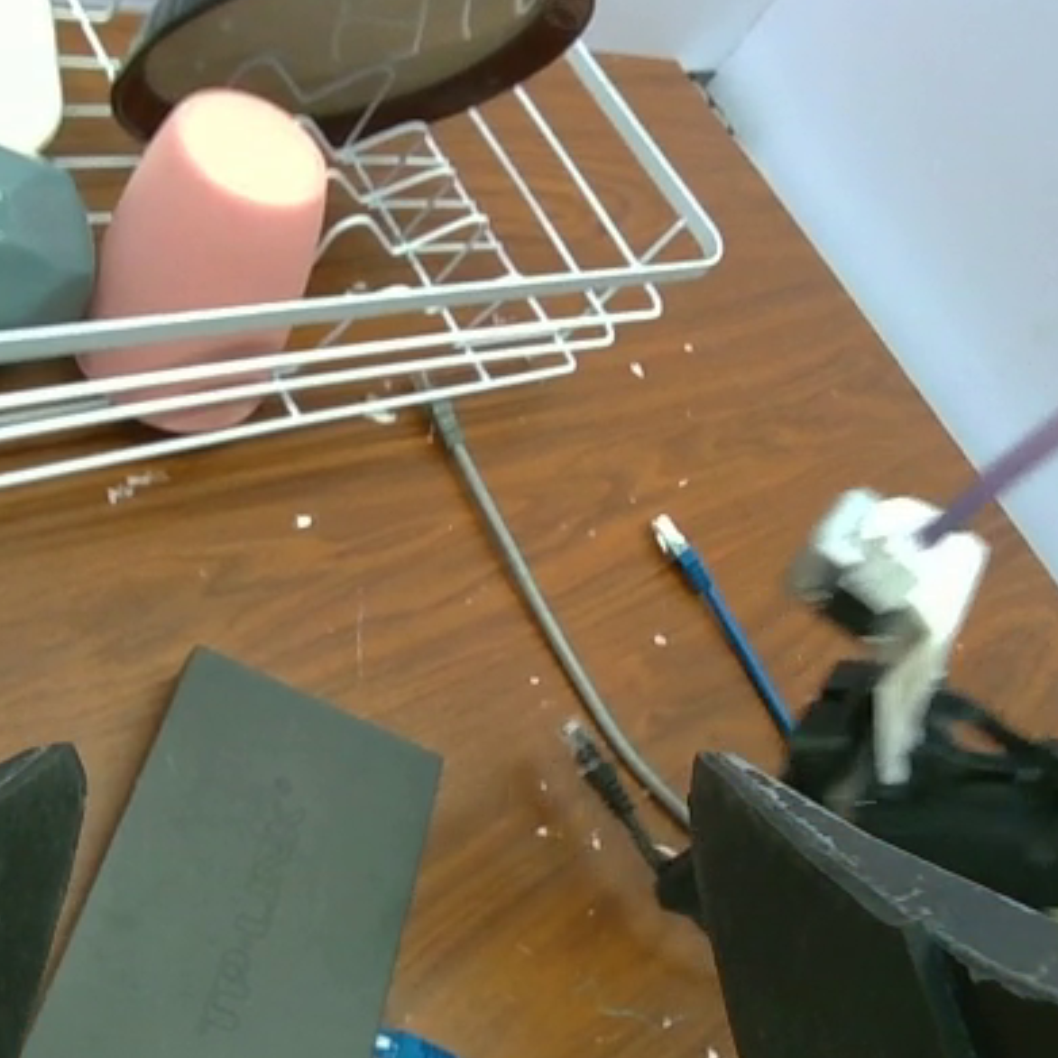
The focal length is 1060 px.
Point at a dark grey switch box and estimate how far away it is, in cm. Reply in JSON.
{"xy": [196, 1051], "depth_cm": 30.2}
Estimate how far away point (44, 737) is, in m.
0.35
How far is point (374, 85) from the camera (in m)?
0.48
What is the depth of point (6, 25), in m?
0.42
